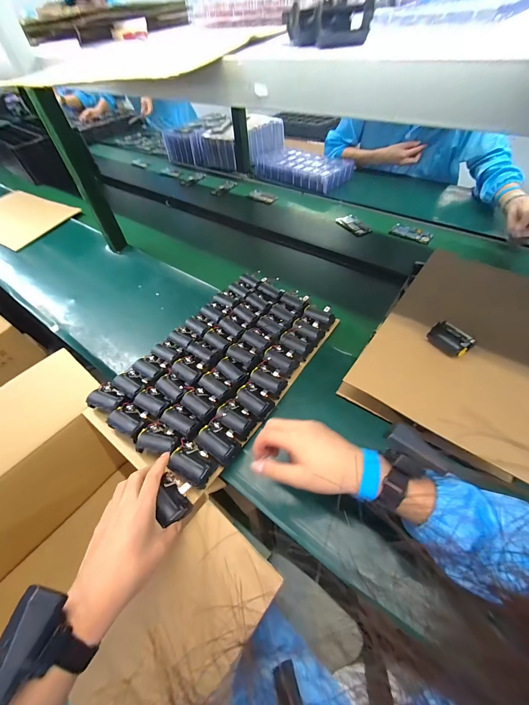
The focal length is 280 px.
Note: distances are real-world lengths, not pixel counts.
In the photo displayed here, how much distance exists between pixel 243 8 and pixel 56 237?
3.073ft

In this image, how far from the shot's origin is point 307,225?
1113 millimetres

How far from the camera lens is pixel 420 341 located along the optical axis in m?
0.557

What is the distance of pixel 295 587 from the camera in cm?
51.6

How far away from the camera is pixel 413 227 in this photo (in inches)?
35.58

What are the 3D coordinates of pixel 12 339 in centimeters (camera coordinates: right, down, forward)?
(-99.3, -5.0, 109.0)

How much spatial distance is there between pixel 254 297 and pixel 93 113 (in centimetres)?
199.2

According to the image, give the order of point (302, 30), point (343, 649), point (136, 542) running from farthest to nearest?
point (343, 649), point (302, 30), point (136, 542)

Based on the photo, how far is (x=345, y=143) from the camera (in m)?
1.181

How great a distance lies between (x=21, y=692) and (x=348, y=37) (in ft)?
2.524

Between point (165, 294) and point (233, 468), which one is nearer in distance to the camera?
point (233, 468)

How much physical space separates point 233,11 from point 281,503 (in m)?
1.044

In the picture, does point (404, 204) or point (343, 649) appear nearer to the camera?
point (343, 649)

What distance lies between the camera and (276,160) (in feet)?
3.894

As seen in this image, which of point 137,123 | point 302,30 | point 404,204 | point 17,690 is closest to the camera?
point 17,690

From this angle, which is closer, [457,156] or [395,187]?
[457,156]

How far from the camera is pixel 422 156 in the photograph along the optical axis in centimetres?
108.4

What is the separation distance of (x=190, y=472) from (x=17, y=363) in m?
1.142

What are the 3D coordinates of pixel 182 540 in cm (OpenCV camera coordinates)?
(-12.3, 27.9, 41.2)

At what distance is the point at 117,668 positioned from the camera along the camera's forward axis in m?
0.303

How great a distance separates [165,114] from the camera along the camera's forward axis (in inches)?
65.86

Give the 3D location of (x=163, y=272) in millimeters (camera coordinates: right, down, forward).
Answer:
(-301, -239, 828)

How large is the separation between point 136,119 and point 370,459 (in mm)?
2156
